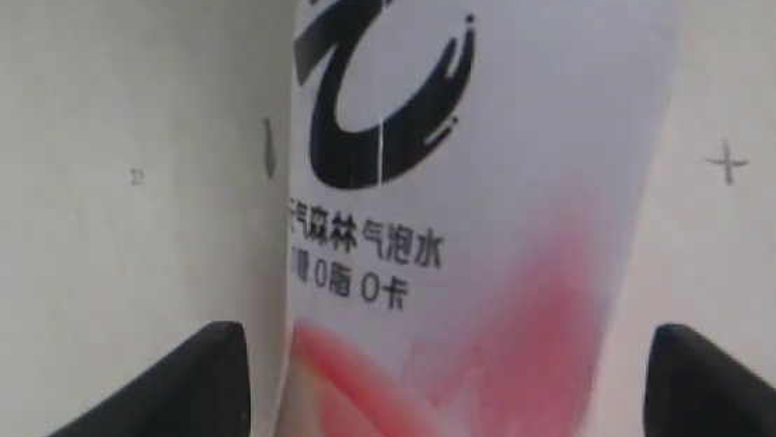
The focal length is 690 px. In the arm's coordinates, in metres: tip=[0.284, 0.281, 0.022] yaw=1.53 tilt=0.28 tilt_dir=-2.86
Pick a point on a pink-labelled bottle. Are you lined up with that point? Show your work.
Pink-labelled bottle: pixel (490, 13)
Going straight down, the gripper lands at: (442, 365)
Gap right in the picture ≈ 0.007 m
Gap up in the picture ≈ 0.057 m
Picture right, in the arm's axes = (cos(yaw), sin(yaw)) = (cos(1.53), sin(1.53)) = (0.041, 0.999)
Picture up, in the arm's axes = (-sin(yaw), cos(yaw)) = (-0.999, 0.041)
Move = gap right × picture right + gap up × picture up = 0.007 × (0.041, 0.999) + 0.057 × (-0.999, 0.041) = (-0.057, 0.009) m
Goal = tip + move = (0.284, 0.281) + (-0.057, 0.009) = (0.227, 0.290) m
Length of the move = √((-0.057)² + 0.009²) = 0.058 m
Lined up (within 0.02 m)? 0.058 ≥ 0.02, so no
